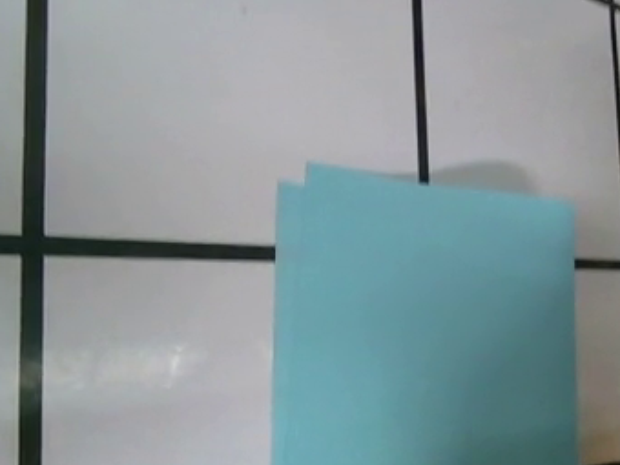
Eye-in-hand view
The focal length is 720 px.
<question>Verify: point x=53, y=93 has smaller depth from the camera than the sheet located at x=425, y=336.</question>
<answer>yep</answer>
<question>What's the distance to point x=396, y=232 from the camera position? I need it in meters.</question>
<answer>0.192</answer>
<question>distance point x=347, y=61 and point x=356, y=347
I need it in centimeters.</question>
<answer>7.4</answer>
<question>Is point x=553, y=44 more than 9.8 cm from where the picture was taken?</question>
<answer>yep</answer>
